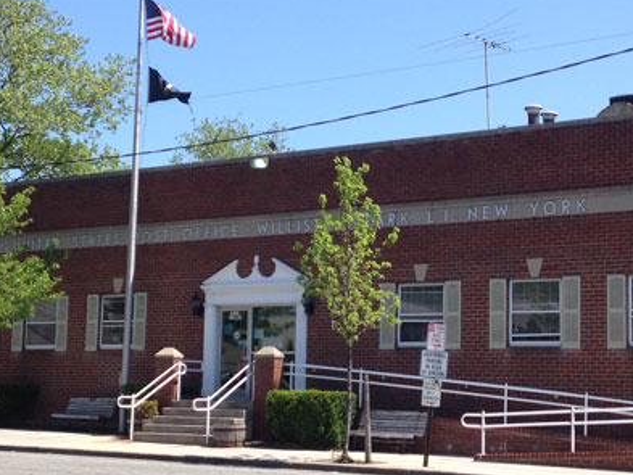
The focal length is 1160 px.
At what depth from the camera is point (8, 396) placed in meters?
29.2

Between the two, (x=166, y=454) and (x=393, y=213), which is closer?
(x=166, y=454)

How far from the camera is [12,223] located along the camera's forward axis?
2719 centimetres

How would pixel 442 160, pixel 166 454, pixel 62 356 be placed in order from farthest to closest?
pixel 62 356, pixel 442 160, pixel 166 454

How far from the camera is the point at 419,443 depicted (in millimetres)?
22695

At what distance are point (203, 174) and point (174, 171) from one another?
3.05 feet

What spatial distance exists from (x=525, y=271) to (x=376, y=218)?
3.59 m

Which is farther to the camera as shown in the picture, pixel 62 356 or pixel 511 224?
pixel 62 356

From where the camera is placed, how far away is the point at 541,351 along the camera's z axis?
22.5 meters

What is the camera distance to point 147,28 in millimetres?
27506

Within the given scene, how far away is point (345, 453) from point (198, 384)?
7.95 meters

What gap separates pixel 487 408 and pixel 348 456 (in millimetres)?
4473

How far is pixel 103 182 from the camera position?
2988 centimetres

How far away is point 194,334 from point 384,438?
6307 mm

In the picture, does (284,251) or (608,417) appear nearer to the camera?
(608,417)

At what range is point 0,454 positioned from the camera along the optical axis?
814 inches

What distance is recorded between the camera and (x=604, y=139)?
2232cm

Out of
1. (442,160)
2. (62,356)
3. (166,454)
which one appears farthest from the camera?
(62,356)

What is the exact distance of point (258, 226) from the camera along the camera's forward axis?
87.9 ft

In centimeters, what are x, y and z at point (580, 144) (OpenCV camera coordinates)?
(515, -182, 2258)

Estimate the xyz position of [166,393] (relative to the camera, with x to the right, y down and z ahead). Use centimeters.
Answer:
(-329, 343, 2541)

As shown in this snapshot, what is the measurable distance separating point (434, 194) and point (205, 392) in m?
7.10

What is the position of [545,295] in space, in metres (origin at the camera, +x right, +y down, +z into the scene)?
(4.50, 1.14, 22.79)
